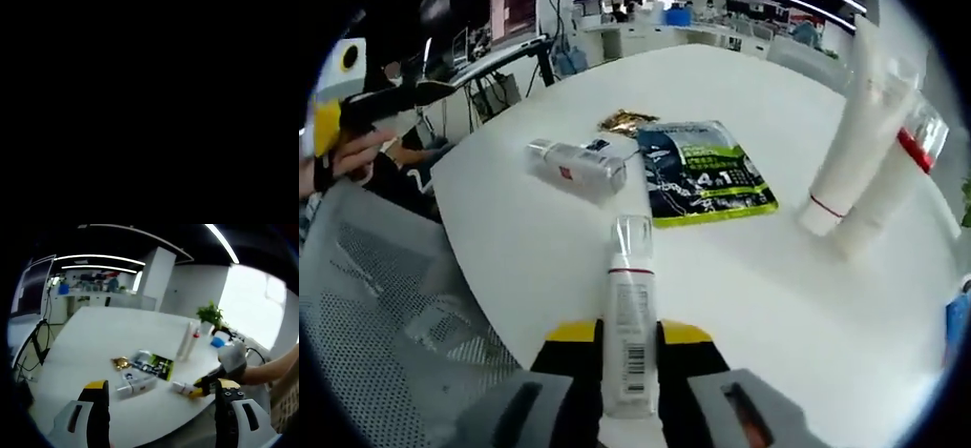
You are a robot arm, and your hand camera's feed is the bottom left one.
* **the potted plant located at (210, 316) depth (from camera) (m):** 0.980
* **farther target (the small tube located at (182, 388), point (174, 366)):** point (174, 366)
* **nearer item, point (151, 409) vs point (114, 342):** point (151, 409)
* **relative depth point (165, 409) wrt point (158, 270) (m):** -2.160
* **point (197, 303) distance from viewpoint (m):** 2.601
